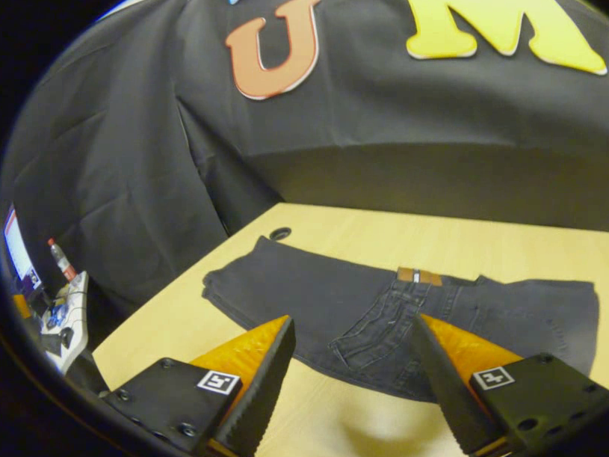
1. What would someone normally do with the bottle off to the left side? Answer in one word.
Drink
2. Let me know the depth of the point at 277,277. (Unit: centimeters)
about 39.8 cm
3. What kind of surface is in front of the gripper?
A light wooden tabletop
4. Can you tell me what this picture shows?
A gripper with two black and orange fingers faces a pair of dark jeans lying on a light wooden table, with black fabric and big colorful letters behind it.
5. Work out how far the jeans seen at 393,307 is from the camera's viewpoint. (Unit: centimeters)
about 27.6 cm
